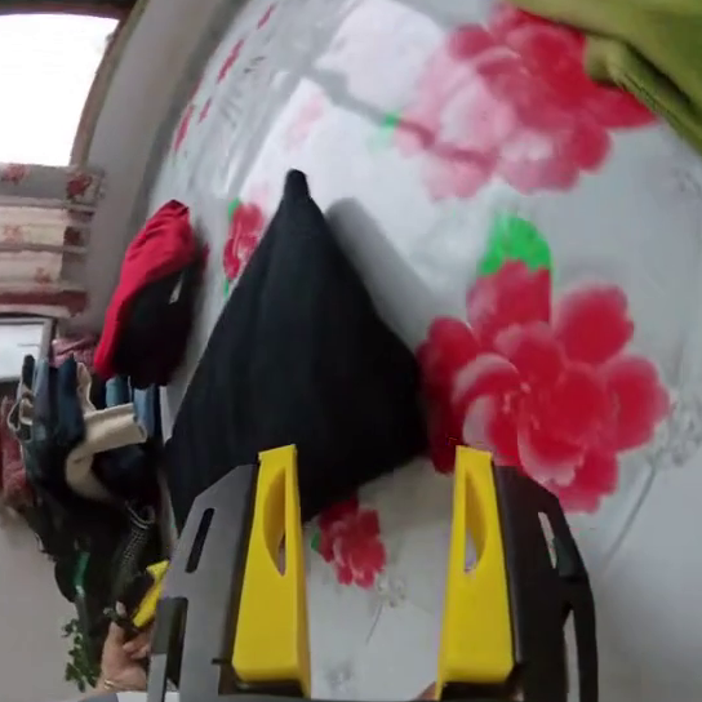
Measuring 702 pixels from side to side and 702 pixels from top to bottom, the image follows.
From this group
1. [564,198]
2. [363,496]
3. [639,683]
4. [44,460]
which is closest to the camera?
[639,683]

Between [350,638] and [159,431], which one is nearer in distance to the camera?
[350,638]

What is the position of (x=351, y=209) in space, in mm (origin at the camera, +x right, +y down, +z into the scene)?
(0, -135, 342)

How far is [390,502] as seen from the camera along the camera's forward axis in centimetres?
24.8

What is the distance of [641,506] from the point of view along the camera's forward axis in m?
0.125

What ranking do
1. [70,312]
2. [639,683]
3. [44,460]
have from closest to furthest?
[639,683], [44,460], [70,312]

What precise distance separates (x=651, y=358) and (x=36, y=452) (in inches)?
43.67

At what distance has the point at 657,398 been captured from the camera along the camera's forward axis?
13.4 cm

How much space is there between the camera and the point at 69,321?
2.048 meters

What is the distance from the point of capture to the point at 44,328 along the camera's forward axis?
202.2 cm

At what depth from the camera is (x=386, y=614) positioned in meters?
0.226

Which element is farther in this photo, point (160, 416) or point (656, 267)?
point (160, 416)

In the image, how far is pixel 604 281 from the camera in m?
0.165

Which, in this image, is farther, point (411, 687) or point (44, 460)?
point (44, 460)

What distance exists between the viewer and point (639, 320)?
148mm

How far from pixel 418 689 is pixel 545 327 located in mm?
266

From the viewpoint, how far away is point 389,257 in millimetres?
292

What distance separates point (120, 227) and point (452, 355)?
2274mm

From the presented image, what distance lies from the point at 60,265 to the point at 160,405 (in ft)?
5.256

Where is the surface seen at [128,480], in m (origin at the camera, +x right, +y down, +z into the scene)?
(-0.666, 0.343, 0.903)

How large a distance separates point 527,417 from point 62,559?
127.7 centimetres

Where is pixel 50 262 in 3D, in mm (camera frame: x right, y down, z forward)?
(-1706, -639, 1712)

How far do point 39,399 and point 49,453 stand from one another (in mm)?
144
